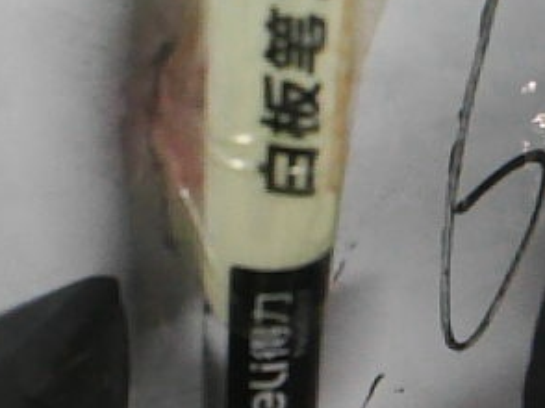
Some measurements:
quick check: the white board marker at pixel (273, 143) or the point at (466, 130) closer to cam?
The white board marker at pixel (273, 143)
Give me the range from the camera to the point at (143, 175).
About 13.3 centimetres
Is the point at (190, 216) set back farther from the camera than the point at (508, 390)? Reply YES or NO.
NO
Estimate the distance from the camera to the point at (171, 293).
About 14.7 centimetres
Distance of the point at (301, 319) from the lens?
About 11.5 centimetres
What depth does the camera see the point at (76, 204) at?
About 13.2 centimetres
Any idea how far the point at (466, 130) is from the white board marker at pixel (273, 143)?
About 6.8 centimetres
